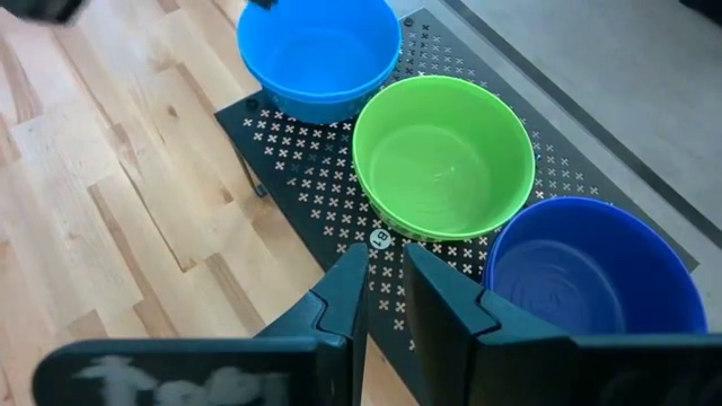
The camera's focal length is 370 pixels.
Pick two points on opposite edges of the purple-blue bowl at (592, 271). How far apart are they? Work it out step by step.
Physical size ≈ 11.4 cm
Opposite edges: (486, 265), (684, 265)
Size in the image = 684 - 486 = 198 px
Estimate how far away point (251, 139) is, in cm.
28.9
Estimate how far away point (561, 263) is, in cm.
24.8
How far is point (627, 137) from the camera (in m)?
1.583
